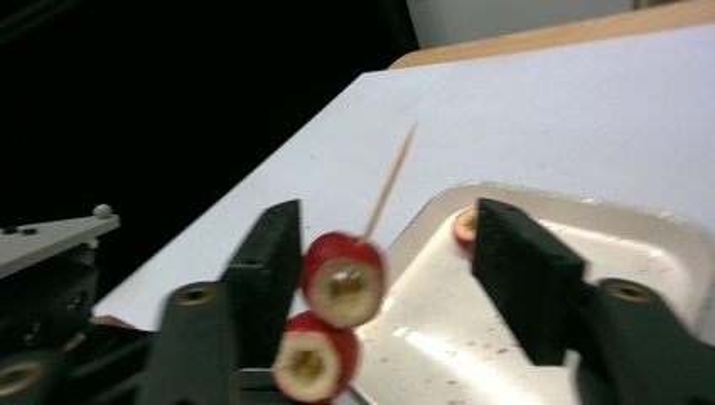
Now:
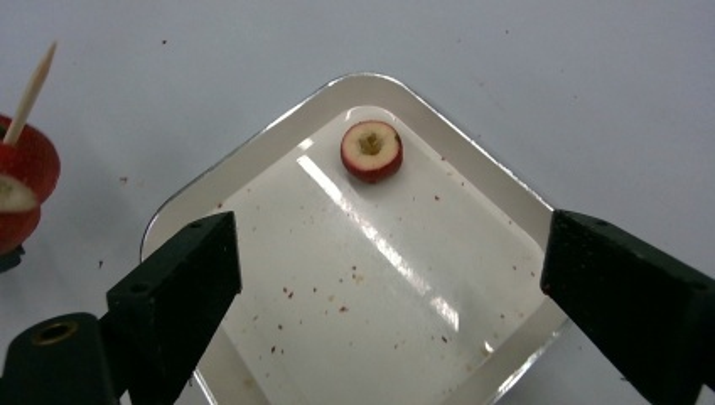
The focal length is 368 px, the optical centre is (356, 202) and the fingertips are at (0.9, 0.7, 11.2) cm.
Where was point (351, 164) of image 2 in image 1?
[462, 239]
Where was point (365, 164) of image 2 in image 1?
[471, 236]
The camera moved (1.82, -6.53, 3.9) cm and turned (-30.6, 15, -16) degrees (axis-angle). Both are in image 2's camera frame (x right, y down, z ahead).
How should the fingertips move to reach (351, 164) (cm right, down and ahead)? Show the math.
In image 1: (462, 239)
Lens distortion: small
With the camera's turn undone = (462, 239) rotated by (30.6, -15, 16) degrees = (380, 52)
Shift in y = 52 − 164 = -112 px
Pixels from centre = 52 − 202 = -150 px
Depth = (focal length × move down − pixels from centre × move ahead) ÷ shift = (368 × (-6.53) − (-150) × 3.9) ÷ (-112) = (-2403.04 − (-585)) ÷ (-112) = -1818.04 ÷ (-112) = 16.2 cm
Right of the camera = (x − centre x) × depth ÷ focal length = (351 − 356) × 16.2 ÷ 368 = -0.2 cm
Down from the camera = (y − centre y) × depth ÷ focal length = (164 − 202) × 16.2 ÷ 368 = -1.7 cm
From the fingertips = (right, down, depth) − fingertips = (-0.2, -1.7, 16.2) − (0.9, 0.7, 11.2) = (-1.1, -2.4, 5.0) cm
Would the fingertips close on that exact spot? no
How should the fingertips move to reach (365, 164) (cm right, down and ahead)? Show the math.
In image 1: (471, 236)
Lens distortion: small
With the camera's turn undone = (471, 236) rotated by (30.6, -15, 16) degrees = (390, 52)
Shift in y = 52 − 164 = -112 px
Pixels from centre = 52 − 202 = -150 px
Depth = (focal length × move down − pixels from centre × move ahead) ÷ shift = (368 × (-6.53) − (-150) × 3.9) ÷ (-112) = (-2403.04 − (-585)) ÷ (-112) = -1818.04 ÷ (-112) = 16.2 cm
Right of the camera = (x − centre x) × depth ÷ focal length = (365 − 356) × 16.2 ÷ 368 = 0.4 cm
Down from the camera = (y − centre y) × depth ÷ focal length = (164 − 202) × 16.2 ÷ 368 = -1.7 cm
From the fingertips = (right, down, depth) − fingertips = (0.4, -1.7, 16.2) − (0.9, 0.7, 11.2) = (-0.5, -2.4, 5.0) cm
Would the fingertips close on that exact spot? no
